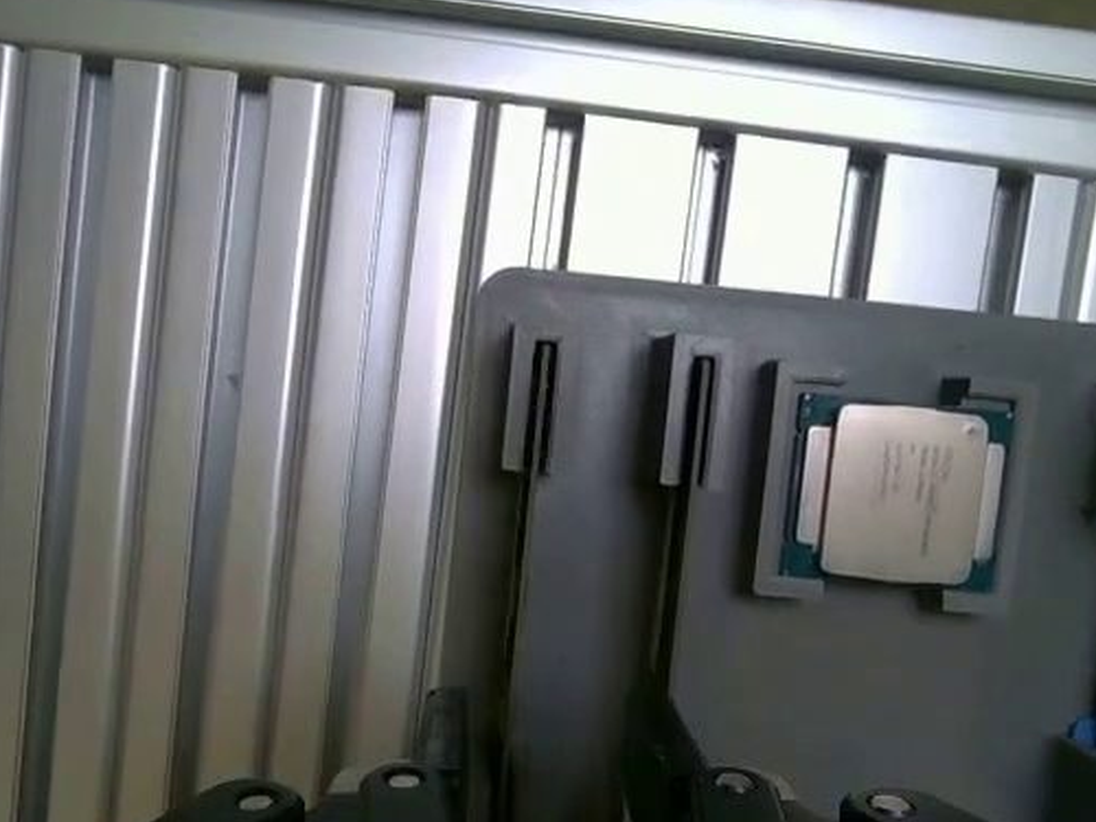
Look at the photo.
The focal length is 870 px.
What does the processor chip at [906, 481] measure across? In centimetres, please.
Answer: ~4.0 cm
